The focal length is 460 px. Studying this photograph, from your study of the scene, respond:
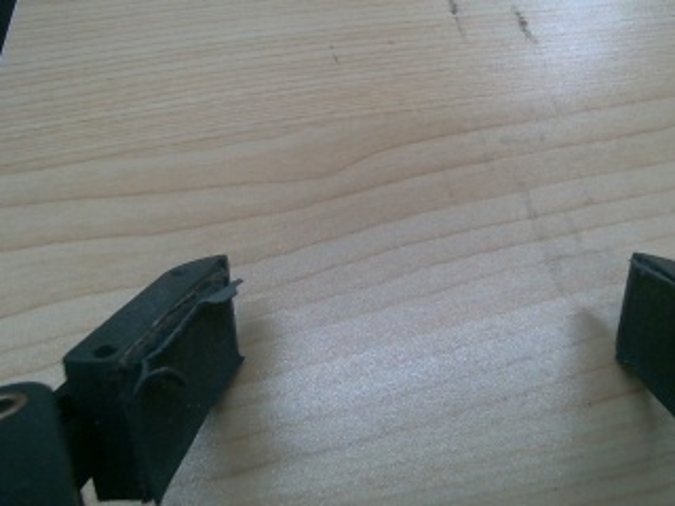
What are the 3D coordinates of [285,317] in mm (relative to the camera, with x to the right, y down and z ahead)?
(-12, 15, 107)

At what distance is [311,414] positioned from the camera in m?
0.10

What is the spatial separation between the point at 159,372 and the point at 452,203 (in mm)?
81

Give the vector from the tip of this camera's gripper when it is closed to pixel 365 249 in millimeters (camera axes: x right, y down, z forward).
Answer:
(-13, -8, 1)

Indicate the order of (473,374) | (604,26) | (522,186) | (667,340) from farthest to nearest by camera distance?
(604,26), (522,186), (473,374), (667,340)

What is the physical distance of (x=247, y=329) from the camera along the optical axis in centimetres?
10.7

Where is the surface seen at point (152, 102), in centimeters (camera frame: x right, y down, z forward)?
(-5.5, -4.6, 14.3)

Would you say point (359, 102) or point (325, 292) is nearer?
point (325, 292)

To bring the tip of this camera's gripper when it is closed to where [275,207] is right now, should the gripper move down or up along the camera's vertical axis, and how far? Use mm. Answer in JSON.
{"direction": "up", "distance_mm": 19}

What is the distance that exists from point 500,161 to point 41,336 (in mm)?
121

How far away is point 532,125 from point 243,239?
0.285ft

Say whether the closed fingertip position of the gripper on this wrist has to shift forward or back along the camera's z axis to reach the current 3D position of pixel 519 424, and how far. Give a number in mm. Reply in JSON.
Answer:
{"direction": "back", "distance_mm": 21}

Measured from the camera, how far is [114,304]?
0.370 ft

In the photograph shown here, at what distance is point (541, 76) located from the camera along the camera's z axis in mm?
136

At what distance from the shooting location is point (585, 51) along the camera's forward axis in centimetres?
13.9

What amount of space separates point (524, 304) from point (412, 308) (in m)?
0.03

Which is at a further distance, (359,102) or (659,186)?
(359,102)

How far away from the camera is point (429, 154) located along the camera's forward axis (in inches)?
4.94

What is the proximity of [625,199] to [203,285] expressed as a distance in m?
0.10

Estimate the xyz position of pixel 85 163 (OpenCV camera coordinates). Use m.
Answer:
(-0.070, -0.025, 0.134)

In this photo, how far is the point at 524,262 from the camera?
0.11 meters

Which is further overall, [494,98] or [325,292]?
[494,98]

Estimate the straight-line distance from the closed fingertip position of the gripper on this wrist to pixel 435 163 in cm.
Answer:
3.5

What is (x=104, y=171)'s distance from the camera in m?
0.13

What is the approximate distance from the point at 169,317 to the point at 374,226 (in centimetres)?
5.8

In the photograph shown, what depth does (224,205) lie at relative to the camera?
123 millimetres

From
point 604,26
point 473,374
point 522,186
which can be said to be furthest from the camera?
point 604,26
